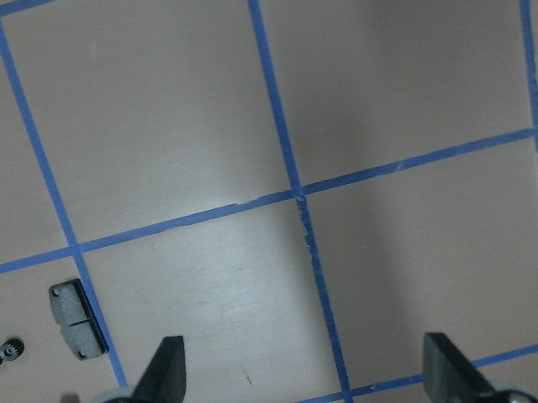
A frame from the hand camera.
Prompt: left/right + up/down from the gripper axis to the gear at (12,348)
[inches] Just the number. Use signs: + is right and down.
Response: -11.6, 5.1

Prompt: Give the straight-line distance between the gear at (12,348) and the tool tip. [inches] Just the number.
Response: 16.0

